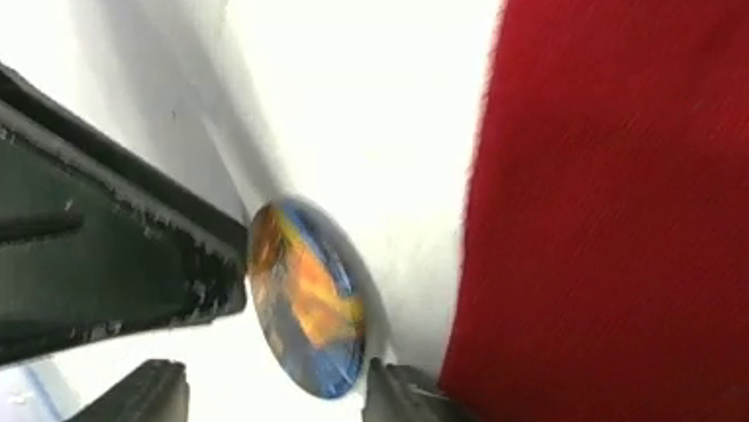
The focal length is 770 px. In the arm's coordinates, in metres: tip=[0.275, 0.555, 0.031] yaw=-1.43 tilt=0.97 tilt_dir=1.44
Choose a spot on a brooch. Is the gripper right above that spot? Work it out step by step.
Brooch: pixel (310, 297)
Spot straight below the gripper: (315, 311)
Gap right in the image ≈ -0.002 m
Gap up in the image ≈ 0.003 m
Image right, in the arm's axes = (cos(yaw), sin(yaw)) = (cos(-1.43), sin(-1.43)) = (0.140, -0.990)
Image up, in the arm's axes = (-sin(yaw), cos(yaw)) = (0.990, 0.140)
Move = gap right · image right + gap up · image up = -0.002 · (0.140, -0.990) + 0.003 · (0.990, 0.140) = (0.003, 0.002) m
New position = tip + move = (0.275, 0.555) + (0.003, 0.002) = (0.278, 0.557) m
Distance to move = √(0.003² + 0.002²) = 0.004 m
Lined up (within 0.02 m)? 0.004 < 0.02, so yes
